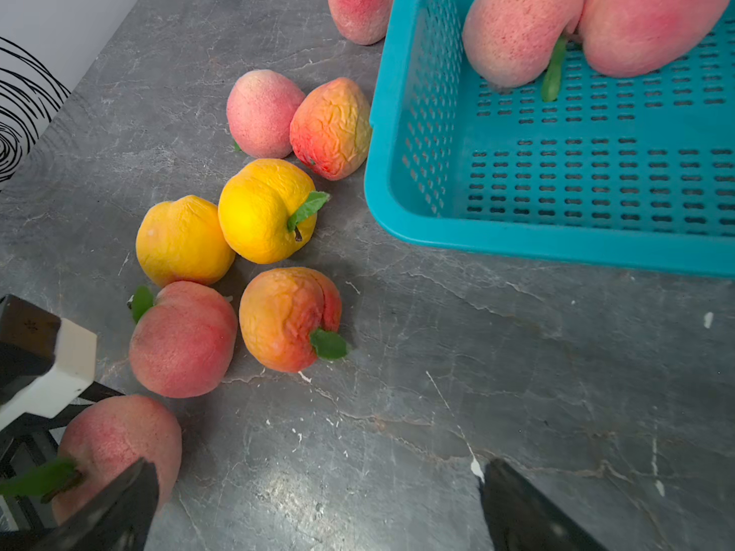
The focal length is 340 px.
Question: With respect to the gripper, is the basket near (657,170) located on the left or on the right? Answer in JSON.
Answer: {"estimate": "right"}

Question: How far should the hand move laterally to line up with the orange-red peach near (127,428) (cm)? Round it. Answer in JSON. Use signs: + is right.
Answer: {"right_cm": -12}

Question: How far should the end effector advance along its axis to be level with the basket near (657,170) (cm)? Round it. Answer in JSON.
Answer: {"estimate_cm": 16}

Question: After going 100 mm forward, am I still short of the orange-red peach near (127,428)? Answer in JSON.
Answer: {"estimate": false}

